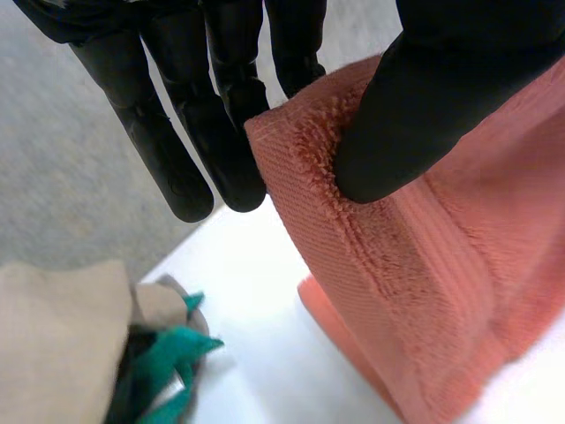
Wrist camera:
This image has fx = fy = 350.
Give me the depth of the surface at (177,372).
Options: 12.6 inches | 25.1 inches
12.6 inches
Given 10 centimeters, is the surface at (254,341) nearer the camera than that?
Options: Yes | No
No
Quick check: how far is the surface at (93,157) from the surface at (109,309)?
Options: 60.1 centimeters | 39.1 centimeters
39.1 centimeters
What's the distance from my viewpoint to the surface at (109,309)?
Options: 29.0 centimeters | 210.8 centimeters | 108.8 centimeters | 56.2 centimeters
29.0 centimeters
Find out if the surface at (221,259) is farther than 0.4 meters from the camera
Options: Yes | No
Yes
